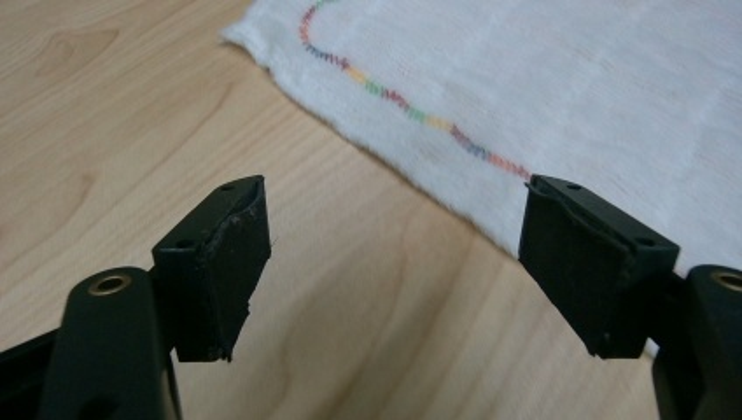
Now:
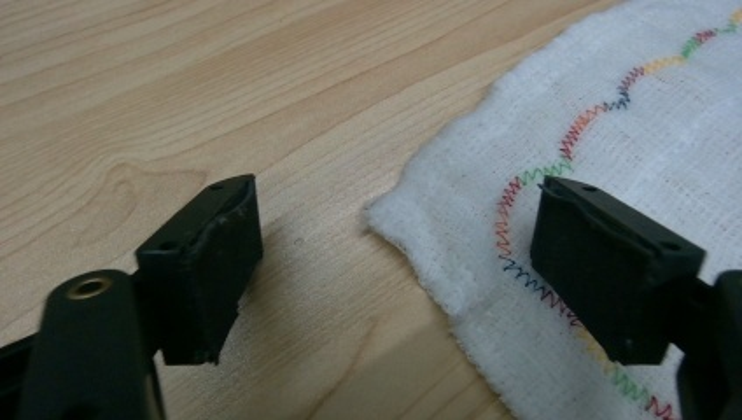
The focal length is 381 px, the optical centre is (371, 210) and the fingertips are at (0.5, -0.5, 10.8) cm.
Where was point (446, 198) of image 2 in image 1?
[269, 18]
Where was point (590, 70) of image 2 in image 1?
out of view
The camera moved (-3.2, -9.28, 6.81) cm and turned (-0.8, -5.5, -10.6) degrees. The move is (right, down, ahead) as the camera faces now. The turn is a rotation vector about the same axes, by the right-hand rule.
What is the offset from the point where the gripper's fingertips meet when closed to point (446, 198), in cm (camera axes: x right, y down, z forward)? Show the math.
Same point in image 1: (269, 18)
Lens distortion: small
With the camera's turn undone = (269, 18) rotated by (0.8, 5.5, 10.6) degrees = (343, 2)
Shift in y = 2 - 198 = -196 px
Pixels from centre = 2 - 210 = -208 px
Depth = (focal length × move down - pixels from centre × move ahead) / shift = (381 × (-9.28) - (-208) × 6.81) / (-196) = (-3535.68 - (-1416.48)) / (-196) = -2119.2 / (-196) = 10.8 cm
Right of the camera = (x - centre x) × depth / focal length = (446 - 371) × 10.8 / 381 = 2.1 cm
Down from the camera = (y - centre y) × depth / focal length = (198 - 210) × 10.8 / 381 = -0.3 cm
Offset = (right, down, depth) - fingertips = (2.1, -0.3, 10.8) - (0.5, -0.5, 10.8) = (1.6, 0.2, 0.0) cm
Between the fingers? yes
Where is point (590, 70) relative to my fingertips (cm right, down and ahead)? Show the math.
Same point in image 1: out of view, so can't triangulate
Estimated depth ≈ 13.2 cm
Right of the camera = (x - centre x) × depth / focal length = (590 - 371) × 13.2 / 381 = 7.6 cm
Down from the camera = (y - centre y) × depth / focal length = (70 - 210) × 13.2 / 381 = -4.9 cm
Offset = (right, down, depth) - fingertips = (7.6, -4.9, 13.2) - (0.5, -0.5, 10.8) = (7.1, -4.4, 2.4) cm
Between the fingers? no
